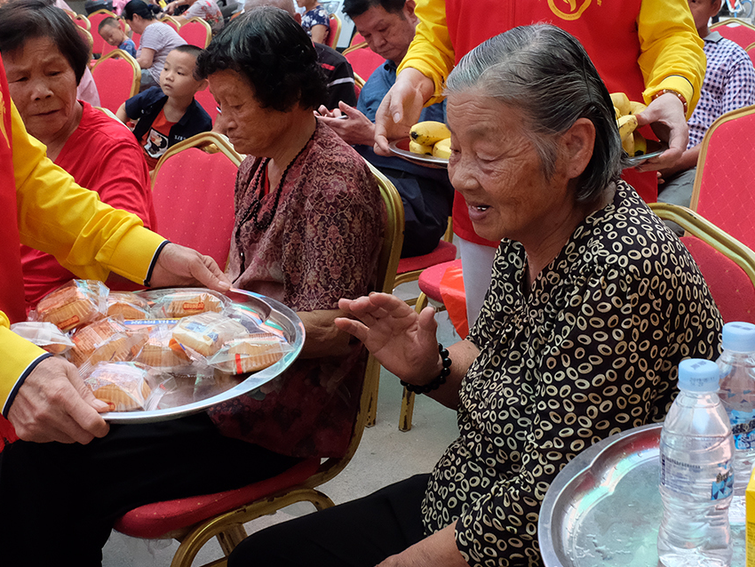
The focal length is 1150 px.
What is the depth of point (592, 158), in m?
1.421
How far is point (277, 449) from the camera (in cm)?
184.7
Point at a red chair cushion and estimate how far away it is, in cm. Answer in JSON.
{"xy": [207, 505], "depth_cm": 177.4}
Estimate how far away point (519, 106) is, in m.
1.377
